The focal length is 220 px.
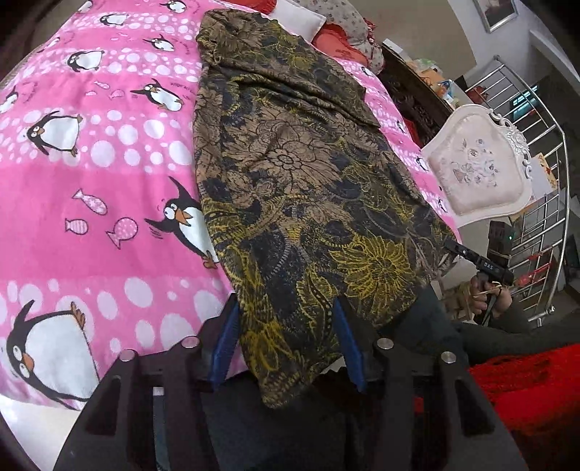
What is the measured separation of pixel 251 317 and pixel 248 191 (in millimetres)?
92

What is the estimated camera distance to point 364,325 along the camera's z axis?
90mm

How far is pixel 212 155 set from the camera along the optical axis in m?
0.149

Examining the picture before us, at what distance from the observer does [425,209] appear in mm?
340

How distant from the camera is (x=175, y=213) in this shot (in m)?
0.121

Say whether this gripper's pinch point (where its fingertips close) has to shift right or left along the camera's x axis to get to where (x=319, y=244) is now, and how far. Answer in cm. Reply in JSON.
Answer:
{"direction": "right", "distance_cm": 2.3}

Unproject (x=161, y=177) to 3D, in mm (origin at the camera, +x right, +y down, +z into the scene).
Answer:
(-84, -42, 124)

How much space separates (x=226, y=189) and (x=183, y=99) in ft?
0.374

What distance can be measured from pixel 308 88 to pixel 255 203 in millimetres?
246

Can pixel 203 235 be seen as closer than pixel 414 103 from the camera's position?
Yes

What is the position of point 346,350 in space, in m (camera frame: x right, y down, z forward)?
(0.024, 0.046, 0.085)

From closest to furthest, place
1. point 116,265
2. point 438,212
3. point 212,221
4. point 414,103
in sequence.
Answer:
point 116,265, point 212,221, point 438,212, point 414,103

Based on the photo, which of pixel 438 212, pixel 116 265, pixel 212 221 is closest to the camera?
pixel 116 265

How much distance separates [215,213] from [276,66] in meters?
0.296

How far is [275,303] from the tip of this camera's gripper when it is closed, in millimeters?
9

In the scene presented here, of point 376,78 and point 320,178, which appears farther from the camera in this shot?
point 376,78

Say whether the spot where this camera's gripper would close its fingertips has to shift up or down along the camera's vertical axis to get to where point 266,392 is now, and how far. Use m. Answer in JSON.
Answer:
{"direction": "down", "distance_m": 0.042}

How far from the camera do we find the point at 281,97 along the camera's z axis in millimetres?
239

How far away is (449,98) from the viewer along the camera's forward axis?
1.220 meters

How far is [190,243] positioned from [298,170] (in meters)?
0.124

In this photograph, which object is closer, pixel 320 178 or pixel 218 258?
pixel 218 258

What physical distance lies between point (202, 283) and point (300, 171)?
5.44 inches

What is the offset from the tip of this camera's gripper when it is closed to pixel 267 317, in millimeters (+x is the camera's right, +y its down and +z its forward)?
(-12, 6, -14)

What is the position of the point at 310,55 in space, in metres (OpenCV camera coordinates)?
(0.041, -0.374, 0.327)

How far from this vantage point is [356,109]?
0.381 m

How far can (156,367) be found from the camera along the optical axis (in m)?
0.063

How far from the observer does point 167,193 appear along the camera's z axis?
122mm
